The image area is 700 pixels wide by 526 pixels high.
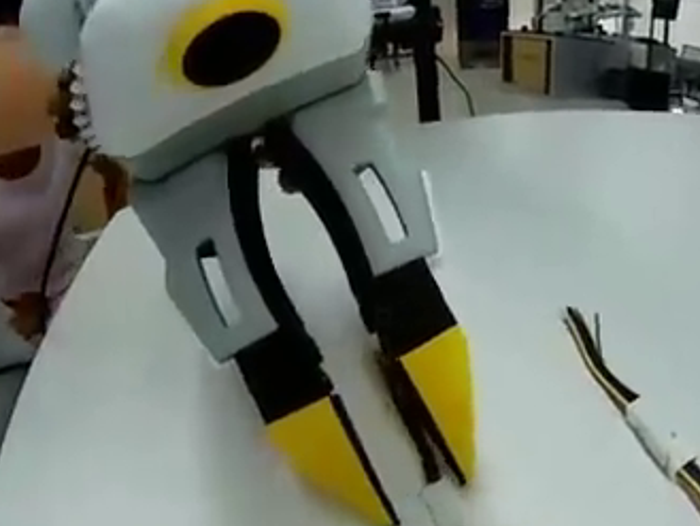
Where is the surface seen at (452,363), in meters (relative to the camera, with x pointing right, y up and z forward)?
(0.030, -0.029, 0.127)

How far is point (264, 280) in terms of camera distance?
0.136m

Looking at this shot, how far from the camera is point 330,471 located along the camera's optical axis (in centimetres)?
12.2

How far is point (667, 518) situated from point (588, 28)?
17.913 ft

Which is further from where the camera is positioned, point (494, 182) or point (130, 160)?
point (494, 182)

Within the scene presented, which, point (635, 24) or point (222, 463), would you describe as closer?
point (222, 463)

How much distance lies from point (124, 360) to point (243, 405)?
101mm

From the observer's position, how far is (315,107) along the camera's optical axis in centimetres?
13.2

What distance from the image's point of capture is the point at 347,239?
137 mm

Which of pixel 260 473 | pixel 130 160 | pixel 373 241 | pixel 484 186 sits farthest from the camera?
pixel 484 186

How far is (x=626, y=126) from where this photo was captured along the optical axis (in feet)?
1.685

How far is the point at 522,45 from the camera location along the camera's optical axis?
4.129 m

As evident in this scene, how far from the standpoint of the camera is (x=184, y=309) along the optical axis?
0.129 meters

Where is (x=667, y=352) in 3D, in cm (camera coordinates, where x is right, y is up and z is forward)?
(14.3, -3.5, 16.5)

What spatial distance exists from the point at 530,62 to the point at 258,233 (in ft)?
15.955

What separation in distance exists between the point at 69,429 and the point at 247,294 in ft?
0.528

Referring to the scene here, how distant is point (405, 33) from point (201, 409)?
0.504 metres

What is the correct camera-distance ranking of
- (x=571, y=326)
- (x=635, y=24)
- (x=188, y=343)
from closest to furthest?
(x=571, y=326) < (x=188, y=343) < (x=635, y=24)

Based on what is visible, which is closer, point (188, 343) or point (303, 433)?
point (303, 433)

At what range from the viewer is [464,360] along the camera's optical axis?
0.128 metres

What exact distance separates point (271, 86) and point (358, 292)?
0.066m

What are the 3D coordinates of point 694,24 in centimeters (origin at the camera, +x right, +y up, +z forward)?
(378.9, 327.6, 374.2)

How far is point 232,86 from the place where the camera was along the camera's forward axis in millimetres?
102
